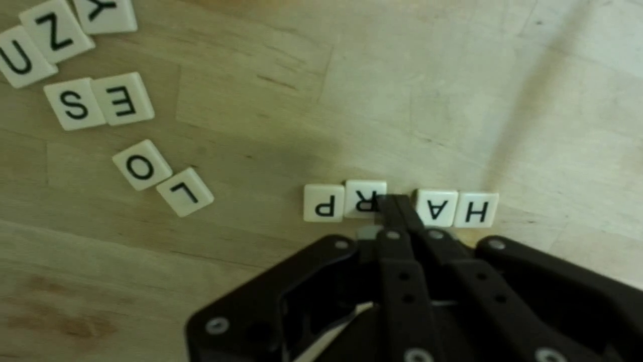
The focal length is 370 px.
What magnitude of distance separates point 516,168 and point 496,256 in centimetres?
7.2

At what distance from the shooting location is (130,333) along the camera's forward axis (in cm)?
20.8

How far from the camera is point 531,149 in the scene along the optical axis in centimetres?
16.6

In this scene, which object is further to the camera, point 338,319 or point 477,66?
point 477,66

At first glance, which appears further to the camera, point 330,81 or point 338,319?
point 330,81

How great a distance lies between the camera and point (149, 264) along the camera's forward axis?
188 millimetres

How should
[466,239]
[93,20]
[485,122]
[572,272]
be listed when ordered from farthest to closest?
[466,239] → [485,122] → [93,20] → [572,272]

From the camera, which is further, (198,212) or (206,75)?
(198,212)

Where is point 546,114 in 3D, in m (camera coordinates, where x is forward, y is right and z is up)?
(0.159, 0.096, 0.029)

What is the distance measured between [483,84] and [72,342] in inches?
9.99

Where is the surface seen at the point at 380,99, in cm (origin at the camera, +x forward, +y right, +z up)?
(15.4, 2.4, 3.5)

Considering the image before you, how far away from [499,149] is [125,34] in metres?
0.16

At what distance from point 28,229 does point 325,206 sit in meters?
0.14

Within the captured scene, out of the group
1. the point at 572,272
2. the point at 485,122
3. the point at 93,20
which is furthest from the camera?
the point at 485,122

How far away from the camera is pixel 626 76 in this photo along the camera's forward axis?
0.15 m

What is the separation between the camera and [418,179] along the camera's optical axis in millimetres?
171

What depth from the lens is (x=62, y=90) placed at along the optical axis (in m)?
0.14

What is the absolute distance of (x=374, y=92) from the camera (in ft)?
0.50

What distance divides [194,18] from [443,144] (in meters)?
0.11

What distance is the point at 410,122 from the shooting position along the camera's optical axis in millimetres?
159

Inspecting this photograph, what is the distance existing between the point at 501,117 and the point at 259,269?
0.445ft

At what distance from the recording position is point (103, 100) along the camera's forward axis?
14.7 cm

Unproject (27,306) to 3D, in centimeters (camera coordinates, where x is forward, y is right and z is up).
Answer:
(19.8, -15.9, -6.6)
